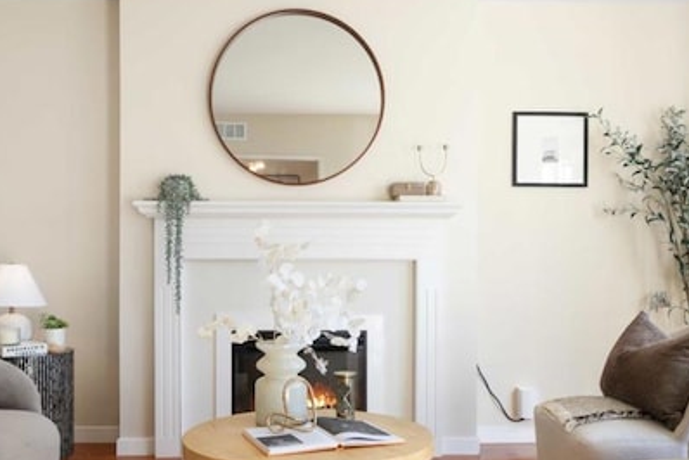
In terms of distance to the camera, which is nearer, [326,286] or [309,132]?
[326,286]

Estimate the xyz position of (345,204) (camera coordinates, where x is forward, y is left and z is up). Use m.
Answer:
(3.97, 0.00, 0.13)

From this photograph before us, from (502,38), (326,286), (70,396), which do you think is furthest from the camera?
(502,38)

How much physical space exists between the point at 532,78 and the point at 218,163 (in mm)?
1889

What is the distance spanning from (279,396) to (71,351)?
185 cm

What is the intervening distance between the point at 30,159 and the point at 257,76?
1.40 m

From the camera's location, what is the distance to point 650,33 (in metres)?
4.52

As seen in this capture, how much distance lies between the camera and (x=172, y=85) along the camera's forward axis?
4.06m

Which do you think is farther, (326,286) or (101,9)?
(101,9)

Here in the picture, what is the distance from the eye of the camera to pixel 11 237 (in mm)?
4183

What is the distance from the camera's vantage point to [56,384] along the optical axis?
3.66 meters

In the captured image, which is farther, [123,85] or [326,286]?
[123,85]

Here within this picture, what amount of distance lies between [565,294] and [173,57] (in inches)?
102

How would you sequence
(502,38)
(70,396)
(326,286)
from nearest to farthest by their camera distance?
(326,286) → (70,396) → (502,38)

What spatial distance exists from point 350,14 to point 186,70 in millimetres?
946

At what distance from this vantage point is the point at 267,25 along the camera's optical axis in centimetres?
411

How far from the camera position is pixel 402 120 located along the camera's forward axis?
4.16 metres

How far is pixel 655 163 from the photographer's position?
4.46 metres

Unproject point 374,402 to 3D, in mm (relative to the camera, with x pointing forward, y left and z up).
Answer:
(4041, -162, -937)

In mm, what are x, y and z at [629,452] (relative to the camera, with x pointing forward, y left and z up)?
(2495, -935, -734)

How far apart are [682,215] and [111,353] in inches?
130

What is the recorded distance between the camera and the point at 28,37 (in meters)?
4.24

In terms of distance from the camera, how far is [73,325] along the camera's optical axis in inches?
165
